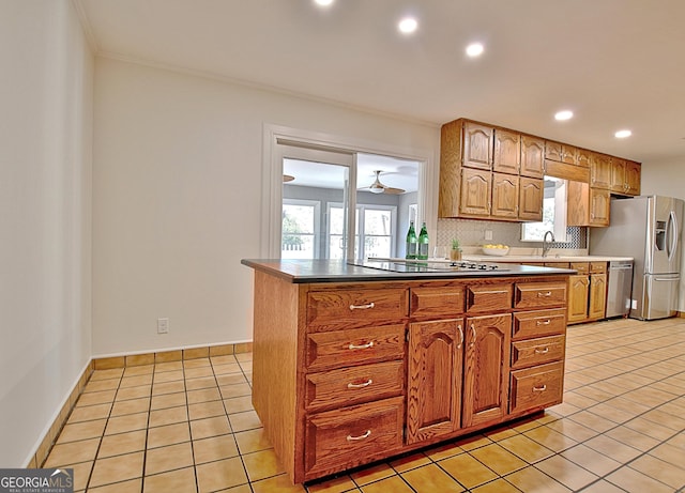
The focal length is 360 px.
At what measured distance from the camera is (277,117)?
130 inches

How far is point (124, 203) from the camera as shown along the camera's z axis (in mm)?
2777

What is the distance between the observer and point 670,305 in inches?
210

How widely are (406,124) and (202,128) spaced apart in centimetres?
213

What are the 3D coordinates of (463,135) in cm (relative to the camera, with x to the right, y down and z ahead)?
(132, -121, 396)

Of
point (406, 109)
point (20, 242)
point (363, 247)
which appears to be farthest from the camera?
point (363, 247)

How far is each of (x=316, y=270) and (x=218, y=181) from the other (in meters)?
1.87

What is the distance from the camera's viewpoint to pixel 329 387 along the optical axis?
1.42 meters

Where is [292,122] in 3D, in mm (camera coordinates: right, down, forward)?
(-461, -1149, 3377)

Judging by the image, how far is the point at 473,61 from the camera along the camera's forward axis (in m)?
2.70

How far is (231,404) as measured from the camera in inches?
86.6

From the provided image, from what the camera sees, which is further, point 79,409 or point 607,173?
point 607,173

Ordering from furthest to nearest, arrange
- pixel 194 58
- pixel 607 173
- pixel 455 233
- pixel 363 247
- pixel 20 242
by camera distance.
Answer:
1. pixel 363 247
2. pixel 607 173
3. pixel 455 233
4. pixel 194 58
5. pixel 20 242

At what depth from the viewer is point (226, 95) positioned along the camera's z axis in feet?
10.2

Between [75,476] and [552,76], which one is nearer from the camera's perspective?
[75,476]

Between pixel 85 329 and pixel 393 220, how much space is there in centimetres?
740

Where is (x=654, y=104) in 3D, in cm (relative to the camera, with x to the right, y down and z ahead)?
(291, -133, 340)

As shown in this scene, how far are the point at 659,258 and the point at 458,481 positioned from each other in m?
5.40

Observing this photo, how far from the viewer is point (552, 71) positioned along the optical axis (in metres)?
2.79

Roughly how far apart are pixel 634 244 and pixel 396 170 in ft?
12.1

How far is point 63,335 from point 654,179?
7.52 metres

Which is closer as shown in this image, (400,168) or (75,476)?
(75,476)

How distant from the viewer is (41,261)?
1638 mm
